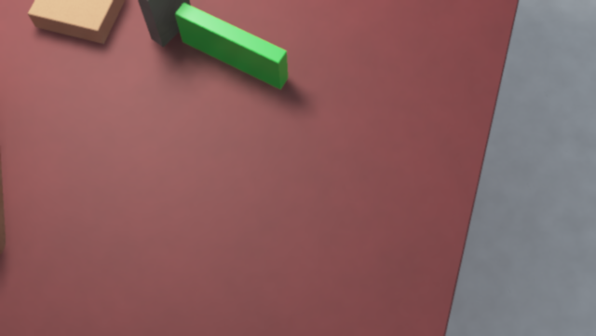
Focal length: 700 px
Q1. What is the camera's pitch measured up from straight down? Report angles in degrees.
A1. 25

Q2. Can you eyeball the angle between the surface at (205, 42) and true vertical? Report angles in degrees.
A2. 0

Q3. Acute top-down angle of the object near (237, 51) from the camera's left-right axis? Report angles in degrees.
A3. 30

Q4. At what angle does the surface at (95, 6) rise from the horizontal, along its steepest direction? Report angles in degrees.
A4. 0

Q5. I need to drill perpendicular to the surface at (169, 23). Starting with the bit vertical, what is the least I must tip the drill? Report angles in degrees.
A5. 90

